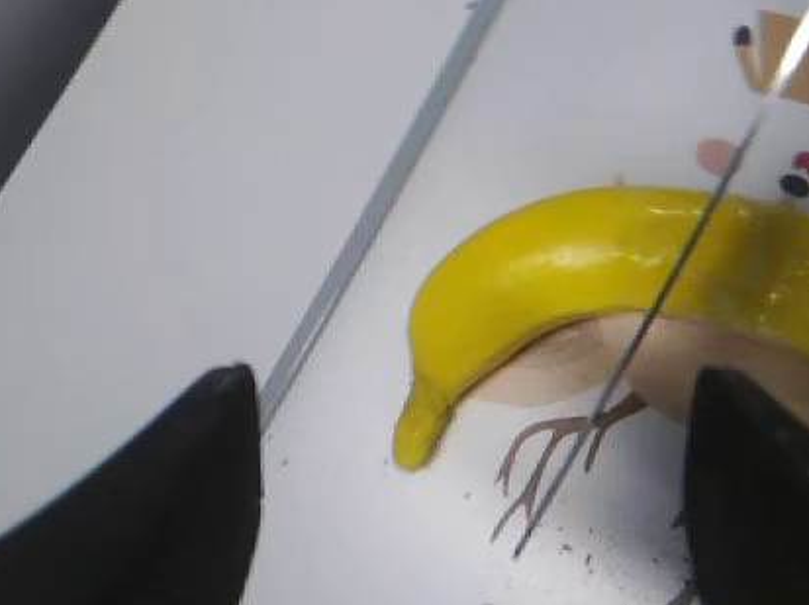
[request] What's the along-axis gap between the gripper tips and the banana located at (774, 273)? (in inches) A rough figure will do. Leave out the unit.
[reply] 4
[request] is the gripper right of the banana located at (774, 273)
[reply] No
